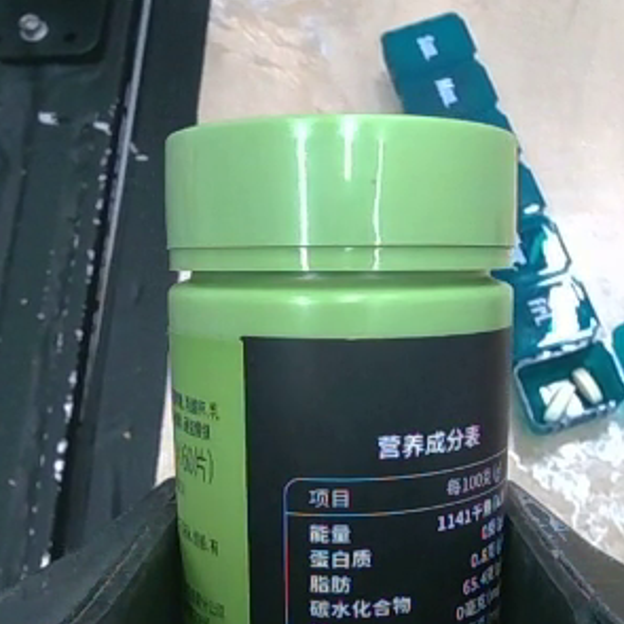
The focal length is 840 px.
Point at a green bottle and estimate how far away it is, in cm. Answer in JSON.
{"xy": [343, 312], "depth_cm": 9.7}
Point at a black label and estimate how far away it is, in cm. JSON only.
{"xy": [375, 436], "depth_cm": 10.0}
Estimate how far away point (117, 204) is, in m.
0.40
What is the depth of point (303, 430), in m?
0.10
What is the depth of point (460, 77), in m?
0.37
